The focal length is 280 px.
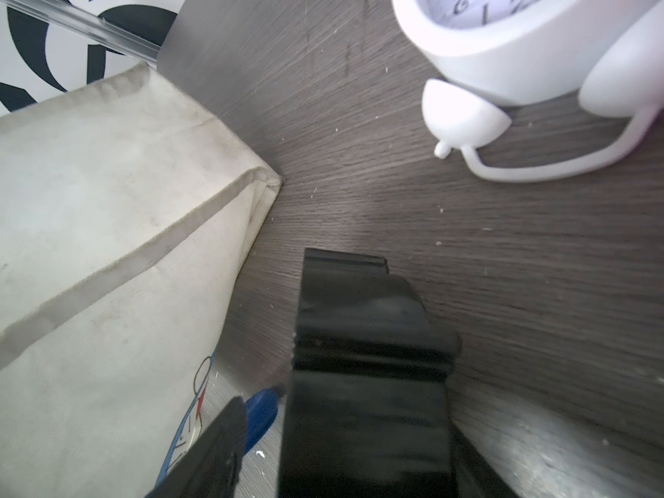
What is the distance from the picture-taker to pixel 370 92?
0.162 meters

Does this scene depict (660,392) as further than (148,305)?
No

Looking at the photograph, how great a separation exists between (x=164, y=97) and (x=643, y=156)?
0.855ft

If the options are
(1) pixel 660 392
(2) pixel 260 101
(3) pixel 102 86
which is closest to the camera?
(1) pixel 660 392

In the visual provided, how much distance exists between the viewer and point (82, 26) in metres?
0.573

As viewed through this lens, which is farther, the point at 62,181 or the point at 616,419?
the point at 62,181

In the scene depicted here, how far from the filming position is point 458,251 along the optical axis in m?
0.123

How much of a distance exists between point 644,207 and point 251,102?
291mm

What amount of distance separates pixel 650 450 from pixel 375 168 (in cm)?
14.4

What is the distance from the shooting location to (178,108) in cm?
20.6

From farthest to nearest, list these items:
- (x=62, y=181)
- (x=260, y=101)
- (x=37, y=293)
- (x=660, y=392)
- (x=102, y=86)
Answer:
(x=260, y=101)
(x=102, y=86)
(x=62, y=181)
(x=37, y=293)
(x=660, y=392)

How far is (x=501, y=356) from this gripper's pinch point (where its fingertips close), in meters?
0.069

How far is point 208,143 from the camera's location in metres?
0.202

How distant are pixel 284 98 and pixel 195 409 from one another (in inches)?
9.08

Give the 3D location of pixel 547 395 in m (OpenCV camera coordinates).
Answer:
(0.078, 0.050, 0.099)

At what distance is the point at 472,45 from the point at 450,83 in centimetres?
2.3

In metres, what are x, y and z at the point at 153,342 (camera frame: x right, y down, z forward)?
(-0.100, 0.049, 0.158)

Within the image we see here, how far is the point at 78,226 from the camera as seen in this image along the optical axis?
0.147 metres

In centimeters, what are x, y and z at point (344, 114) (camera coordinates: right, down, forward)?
(0.8, -8.0, 17.8)

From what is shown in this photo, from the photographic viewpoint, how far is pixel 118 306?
146mm

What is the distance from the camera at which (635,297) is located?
8.3cm

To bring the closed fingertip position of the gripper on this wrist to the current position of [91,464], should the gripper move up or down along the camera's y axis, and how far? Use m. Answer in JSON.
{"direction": "down", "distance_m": 0.046}

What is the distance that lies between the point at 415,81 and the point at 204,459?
6.40 inches

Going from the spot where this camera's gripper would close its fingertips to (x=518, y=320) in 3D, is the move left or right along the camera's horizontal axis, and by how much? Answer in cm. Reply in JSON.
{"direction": "right", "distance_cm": 7.0}

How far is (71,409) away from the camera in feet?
0.434

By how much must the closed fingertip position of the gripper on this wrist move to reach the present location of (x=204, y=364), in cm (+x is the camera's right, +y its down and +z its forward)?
(-9.1, 2.4, 10.2)

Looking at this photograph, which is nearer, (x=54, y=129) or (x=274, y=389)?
(x=54, y=129)
